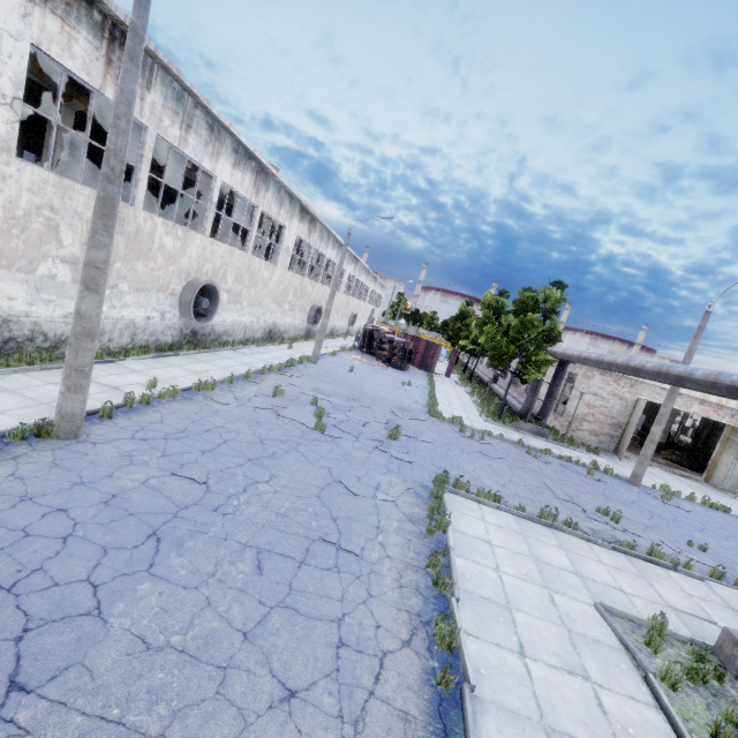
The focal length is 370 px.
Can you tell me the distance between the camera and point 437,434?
16.3 m

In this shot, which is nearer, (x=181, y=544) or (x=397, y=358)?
(x=181, y=544)

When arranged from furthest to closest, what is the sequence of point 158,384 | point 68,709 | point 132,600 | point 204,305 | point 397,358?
point 397,358
point 204,305
point 158,384
point 132,600
point 68,709

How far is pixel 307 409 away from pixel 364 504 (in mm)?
6309

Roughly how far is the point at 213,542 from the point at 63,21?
1289cm

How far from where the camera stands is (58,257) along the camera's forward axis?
10781 millimetres

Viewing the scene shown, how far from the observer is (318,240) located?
30906 millimetres

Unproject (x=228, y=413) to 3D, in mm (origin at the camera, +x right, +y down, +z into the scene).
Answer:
(-4402, 1395, 11594)

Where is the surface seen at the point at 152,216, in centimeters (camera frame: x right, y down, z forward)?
(-797, -563, 1360)

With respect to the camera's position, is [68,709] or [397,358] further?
[397,358]

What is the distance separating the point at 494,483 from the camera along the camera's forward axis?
40.6 feet

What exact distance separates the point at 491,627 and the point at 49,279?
1400cm

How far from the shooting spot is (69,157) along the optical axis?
81.1 ft

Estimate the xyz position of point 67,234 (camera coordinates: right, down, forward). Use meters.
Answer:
(-8.85, -3.94, 10.83)

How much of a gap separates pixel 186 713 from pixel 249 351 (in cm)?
1965

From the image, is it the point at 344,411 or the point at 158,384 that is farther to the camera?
the point at 344,411

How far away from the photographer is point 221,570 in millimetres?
5520

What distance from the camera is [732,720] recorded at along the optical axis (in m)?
5.47

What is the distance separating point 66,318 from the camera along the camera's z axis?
11.6 metres

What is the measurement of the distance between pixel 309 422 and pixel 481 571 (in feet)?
23.9

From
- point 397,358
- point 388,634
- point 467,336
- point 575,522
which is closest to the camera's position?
point 388,634

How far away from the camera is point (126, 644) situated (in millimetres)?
4125

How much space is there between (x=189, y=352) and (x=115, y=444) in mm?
9893
